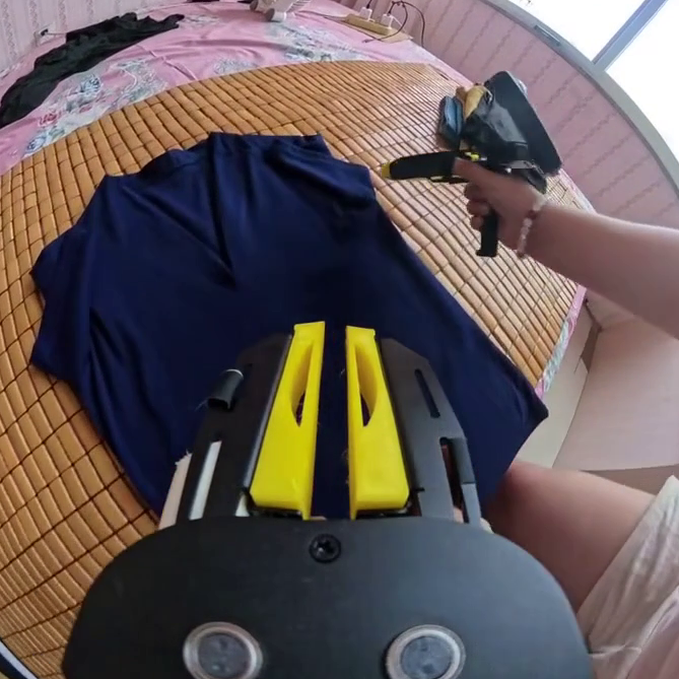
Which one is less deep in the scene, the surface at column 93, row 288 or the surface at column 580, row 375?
surface at column 93, row 288
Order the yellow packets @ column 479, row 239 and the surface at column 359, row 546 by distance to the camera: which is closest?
yellow packets not visible
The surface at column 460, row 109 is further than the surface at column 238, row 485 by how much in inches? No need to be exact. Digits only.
19
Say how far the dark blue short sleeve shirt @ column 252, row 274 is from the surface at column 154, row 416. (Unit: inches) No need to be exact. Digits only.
8
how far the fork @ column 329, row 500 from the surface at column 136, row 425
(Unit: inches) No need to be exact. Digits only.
not in frame
